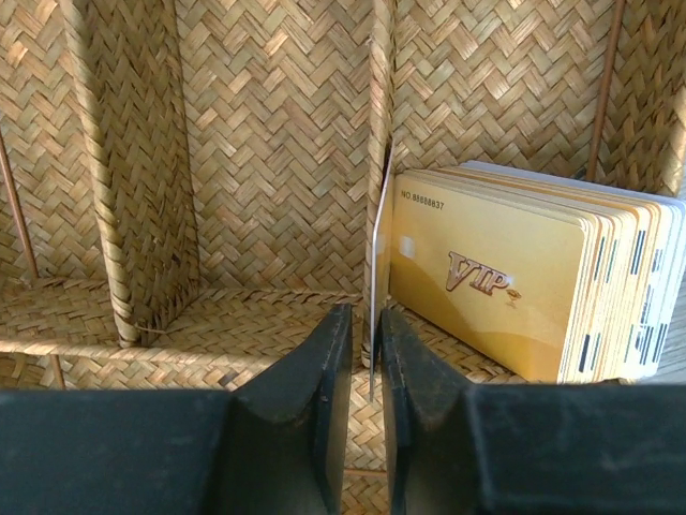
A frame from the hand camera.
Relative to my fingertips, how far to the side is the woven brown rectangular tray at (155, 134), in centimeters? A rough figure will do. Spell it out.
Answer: left seven centimetres
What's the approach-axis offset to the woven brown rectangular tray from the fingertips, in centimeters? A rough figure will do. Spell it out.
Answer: six centimetres
